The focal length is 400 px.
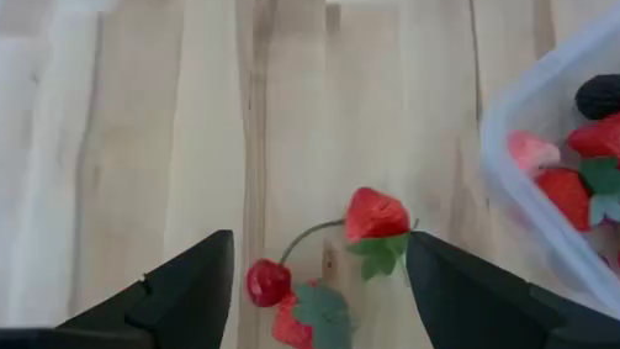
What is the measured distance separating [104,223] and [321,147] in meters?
0.124

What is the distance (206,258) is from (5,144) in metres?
0.209

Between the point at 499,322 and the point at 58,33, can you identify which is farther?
the point at 58,33

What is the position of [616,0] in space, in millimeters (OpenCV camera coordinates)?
(164, -93, 223)

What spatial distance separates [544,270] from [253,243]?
14.2 centimetres

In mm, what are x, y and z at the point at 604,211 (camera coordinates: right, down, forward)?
(136, 17, 191)

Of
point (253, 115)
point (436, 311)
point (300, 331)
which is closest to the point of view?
point (436, 311)

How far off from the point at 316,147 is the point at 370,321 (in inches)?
3.58

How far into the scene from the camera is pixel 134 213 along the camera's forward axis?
20.9cm

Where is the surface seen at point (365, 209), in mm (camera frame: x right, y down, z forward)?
(25, 16, 184)

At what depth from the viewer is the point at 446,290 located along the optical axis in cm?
8.7

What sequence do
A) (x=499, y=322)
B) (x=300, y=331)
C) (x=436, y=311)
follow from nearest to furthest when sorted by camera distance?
1. (x=499, y=322)
2. (x=436, y=311)
3. (x=300, y=331)

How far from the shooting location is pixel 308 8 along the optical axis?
0.230 meters

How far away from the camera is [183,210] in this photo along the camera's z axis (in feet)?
0.683

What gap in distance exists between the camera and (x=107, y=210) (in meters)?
0.210

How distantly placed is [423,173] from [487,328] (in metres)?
0.140

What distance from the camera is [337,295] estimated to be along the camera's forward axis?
18.7 centimetres

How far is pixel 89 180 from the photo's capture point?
0.701 feet

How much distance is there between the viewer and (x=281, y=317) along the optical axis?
17.9 centimetres

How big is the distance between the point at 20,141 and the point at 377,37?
0.213 metres

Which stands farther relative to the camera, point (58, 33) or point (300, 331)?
point (58, 33)

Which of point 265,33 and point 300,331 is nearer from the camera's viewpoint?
point 300,331

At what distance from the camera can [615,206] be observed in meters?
0.189
